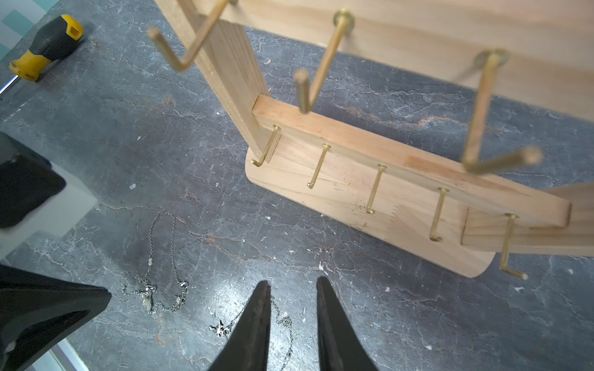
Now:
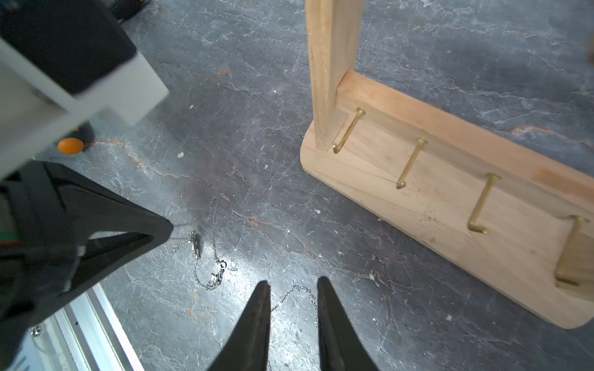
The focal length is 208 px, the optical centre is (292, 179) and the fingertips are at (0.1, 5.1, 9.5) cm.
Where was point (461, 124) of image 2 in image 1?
[350, 129]
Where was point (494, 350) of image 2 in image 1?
[425, 308]
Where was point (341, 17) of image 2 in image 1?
[226, 61]
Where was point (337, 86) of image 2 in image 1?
[251, 109]
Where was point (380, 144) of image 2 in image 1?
[313, 149]
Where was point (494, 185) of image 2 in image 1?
[385, 173]
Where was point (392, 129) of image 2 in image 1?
[304, 139]
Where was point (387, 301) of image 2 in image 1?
[336, 286]
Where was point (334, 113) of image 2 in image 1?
[260, 130]
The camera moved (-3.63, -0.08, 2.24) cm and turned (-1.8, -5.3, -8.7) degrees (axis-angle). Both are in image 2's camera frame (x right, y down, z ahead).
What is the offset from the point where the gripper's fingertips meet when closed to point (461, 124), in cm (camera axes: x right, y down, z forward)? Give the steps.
In image 1: (350, 129)
Lens distortion: small
With the camera's turn undone = (350, 129) rotated by (1.8, 5.3, 8.7) degrees = (380, 132)
Disparity in x = 380 - 461 = -81 px
Pixels from centre = 380 - 292 = 88 px
Depth = (focal length * move right - pixels from centre * move ahead) / disparity = (208 * (-3.63) - 88 * 2.24) / (-81) = (-755.04 - 197.12) / (-81) = -952.16 / (-81) = 11.8 cm
Right of the camera: about 9.6 cm
Down from the camera: about -2.9 cm
Offset = (right, down, depth) - fingertips = (9.6, -2.9, 11.8) - (0.1, 5.1, 9.5) = (9.5, -8.0, 2.3) cm
Between the fingers? no
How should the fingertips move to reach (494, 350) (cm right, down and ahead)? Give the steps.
In image 1: (425, 308)
Lens distortion: small
With the camera's turn undone = (425, 308) rotated by (1.8, 5.3, 8.7) degrees = (428, 327)
Disparity in x = 428 - 494 = -66 px
Pixels from centre = 428 - 292 = 136 px
Depth = (focal length * move right - pixels from centre * move ahead) / disparity = (208 * (-3.63) - 136 * 2.24) / (-66) = (-755.04 - 304.64) / (-66) = -1059.68 / (-66) = 16.1 cm
Right of the camera: about 15.7 cm
Down from the camera: about 12.4 cm
Offset = (right, down, depth) - fingertips = (15.7, 12.4, 16.1) - (0.1, 5.1, 9.5) = (15.6, 7.3, 6.6) cm
Between the fingers? no
